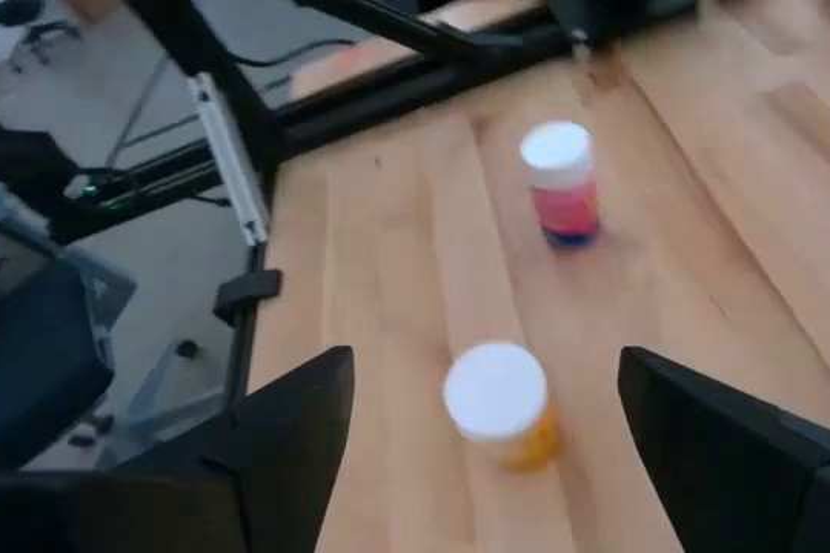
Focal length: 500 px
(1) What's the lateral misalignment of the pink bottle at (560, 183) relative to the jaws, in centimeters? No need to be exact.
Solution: 5 cm to the right
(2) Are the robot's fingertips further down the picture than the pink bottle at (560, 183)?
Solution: yes
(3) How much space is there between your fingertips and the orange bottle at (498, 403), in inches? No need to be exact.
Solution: 4 in
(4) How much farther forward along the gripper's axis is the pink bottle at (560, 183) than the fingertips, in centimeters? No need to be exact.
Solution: 18 cm
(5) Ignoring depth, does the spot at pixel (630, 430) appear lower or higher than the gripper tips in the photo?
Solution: lower
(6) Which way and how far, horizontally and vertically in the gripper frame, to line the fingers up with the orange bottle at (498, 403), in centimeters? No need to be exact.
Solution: 1 cm to the right / 7 cm down
